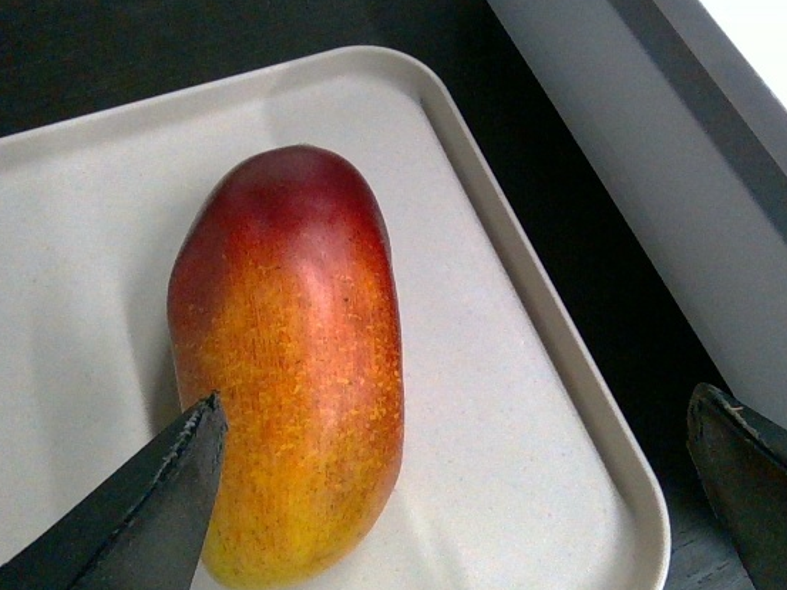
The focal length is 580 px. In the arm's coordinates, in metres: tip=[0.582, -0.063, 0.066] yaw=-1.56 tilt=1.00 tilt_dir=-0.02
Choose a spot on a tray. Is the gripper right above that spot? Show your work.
Tray: at (527, 503)
Going straight down, the gripper lands at: (427, 476)
Gap right in the image ≈ 0.030 m
Gap up in the image ≈ -0.008 m
Image right, in the arm's axes = (cos(yaw), sin(yaw)) = (cos(-1.56), sin(-1.56)) = (0.011, -1.000)
Image up, in the arm's axes = (-sin(yaw), cos(yaw)) = (1.000, 0.011)
Move = gap right × image right + gap up × image up = 0.030 × (0.011, -1.000) + (-0.008) × (1.000, 0.011) = (-0.008, -0.030) m
Target = tip + move = (0.582, -0.063) + (-0.008, -0.030) = (0.574, -0.093) m
Distance to move = √((-0.008)² + (-0.030)²) = 0.031 m
Lined up (within 0.02 m)? 0.031 ≥ 0.02, so no
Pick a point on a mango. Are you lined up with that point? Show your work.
Mango: at (283, 312)
Going straight down, the gripper lands at: (427, 476)
Gap right in the image ≈ -0.035 m
Gap up in the image ≈ 0.029 m
Image right, in the arm's axes = (cos(yaw), sin(yaw)) = (cos(-1.56), sin(-1.56)) = (0.011, -1.000)
Image up, in the arm's axes = (-sin(yaw), cos(yaw)) = (1.000, 0.011)
Move = gap right × image right + gap up × image up = -0.035 × (0.011, -1.000) + 0.029 × (1.000, 0.011) = (0.029, 0.035) m
Target = tip + move = (0.582, -0.063) + (0.029, 0.035) = (0.611, -0.028) m
Distance to move = √(0.029² + 0.035²) = 0.045 m
Lined up (within 0.02 m)? 0.045 ≥ 0.02, so no
